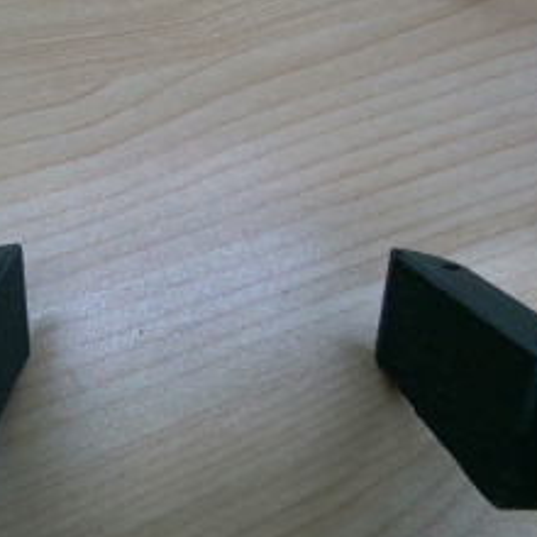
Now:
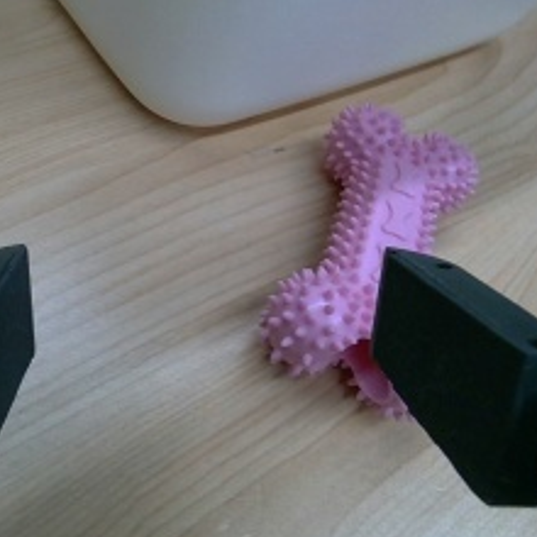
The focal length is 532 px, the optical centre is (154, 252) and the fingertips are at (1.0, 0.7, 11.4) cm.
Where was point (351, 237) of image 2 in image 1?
out of view
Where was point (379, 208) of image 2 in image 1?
out of view
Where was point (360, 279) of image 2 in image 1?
out of view
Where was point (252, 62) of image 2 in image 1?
out of view
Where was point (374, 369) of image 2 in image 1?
out of view
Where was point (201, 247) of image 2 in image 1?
[517, 122]
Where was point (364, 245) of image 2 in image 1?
out of view
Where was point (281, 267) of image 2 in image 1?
out of view
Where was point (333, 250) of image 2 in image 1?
out of view
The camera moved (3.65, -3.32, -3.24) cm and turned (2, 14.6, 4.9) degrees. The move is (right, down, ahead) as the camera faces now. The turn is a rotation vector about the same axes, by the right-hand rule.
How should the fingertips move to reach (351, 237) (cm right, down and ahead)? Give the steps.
In image 1: out of view, so can't triangulate
Estimated depth: about 17.0 cm
Right of the camera = (x - centre x) * depth / focal length = (351 - 154) * 17.0 / 532 = 6.3 cm
Down from the camera = (y - centre y) * depth / focal length = (237 - 252) * 17.0 / 532 = -0.5 cm
From the fingertips = (right, down, depth) - fingertips = (6.3, -0.5, 17.0) - (1.0, 0.7, 11.4) = (5.3, -1.2, 5.6) cm
Is that point where the fingertips would close? no
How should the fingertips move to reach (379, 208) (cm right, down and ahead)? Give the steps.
In image 1: out of view, so can't triangulate
Estimated depth: about 17.4 cm
Right of the camera = (x - centre x) * depth / focal length = (379 - 154) * 17.4 / 532 = 7.4 cm
Down from the camera = (y - centre y) * depth / focal length = (208 - 252) * 17.4 / 532 = -1.4 cm
From the fingertips = (right, down, depth) - fingertips = (7.4, -1.4, 17.4) - (1.0, 0.7, 11.4) = (6.4, -2.1, 6.0) cm
Is that point where the fingertips would close? no
